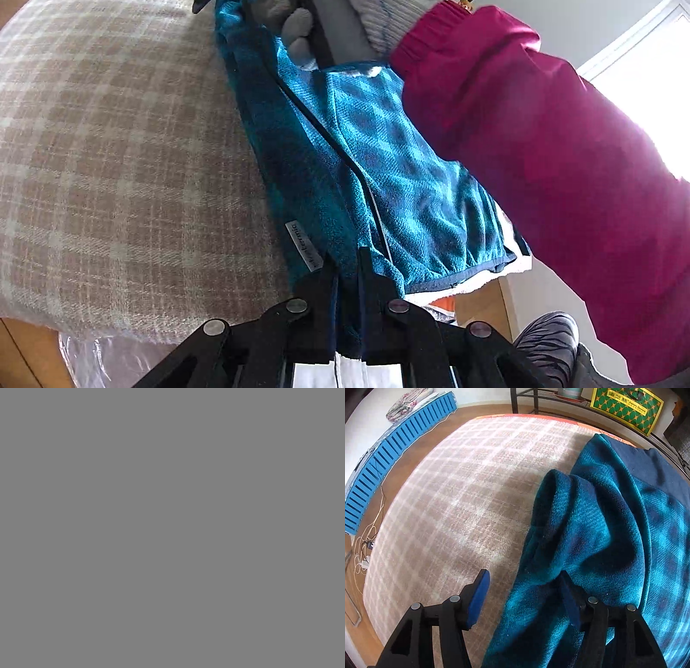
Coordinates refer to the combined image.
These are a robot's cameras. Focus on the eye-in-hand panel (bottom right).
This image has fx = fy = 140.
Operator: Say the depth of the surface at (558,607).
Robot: approx. 9.1cm
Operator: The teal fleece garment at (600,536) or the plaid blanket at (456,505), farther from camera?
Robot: the plaid blanket
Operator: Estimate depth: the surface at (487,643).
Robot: approx. 9.9cm
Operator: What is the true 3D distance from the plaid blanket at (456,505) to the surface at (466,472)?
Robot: approx. 5.9cm
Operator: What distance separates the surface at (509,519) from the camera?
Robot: approx. 14.5cm
